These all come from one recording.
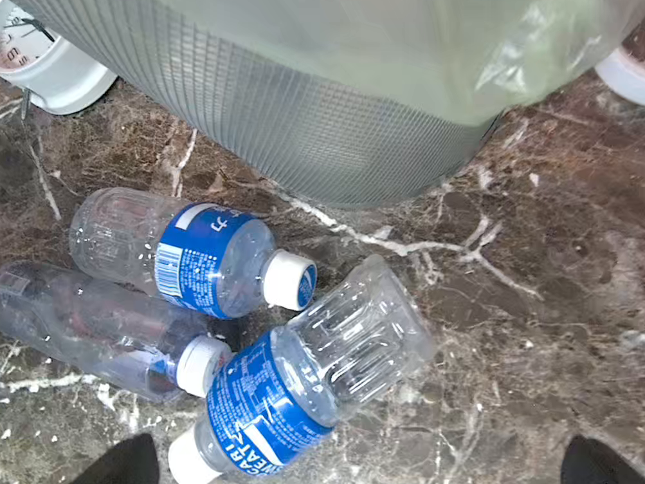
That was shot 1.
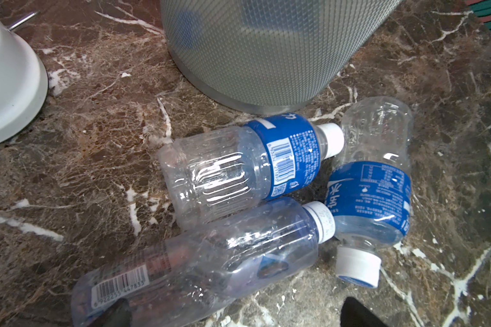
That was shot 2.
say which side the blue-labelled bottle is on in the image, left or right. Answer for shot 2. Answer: Right
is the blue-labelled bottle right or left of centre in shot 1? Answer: Left
